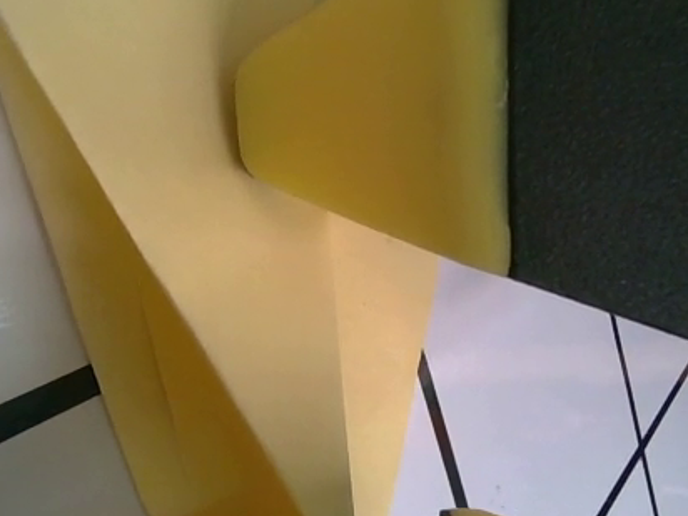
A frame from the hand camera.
> Which object has the greater depth, point (x=75, y=79) or point (x=369, y=495)? Answer in a sentence.
Point (x=369, y=495) is farther.
> Which object has the greater depth, point (x=207, y=224) or point (x=580, y=199)? Answer in a sentence.
Point (x=207, y=224) is farther.
> Which object has the greater depth, point (x=388, y=348) or point (x=22, y=421)? Answer in a sentence.
Point (x=388, y=348) is farther.
> Estimate the distance that separates point (x=580, y=199) and point (x=388, y=348). (in metres) Roughly is fine. Tell me briefly.
Approximately 0.07 metres.
> how far is it point (x=207, y=224) to point (x=22, y=421)
(in metres) Roughly is fine. Tell me briefly.
About 0.03 metres apart.
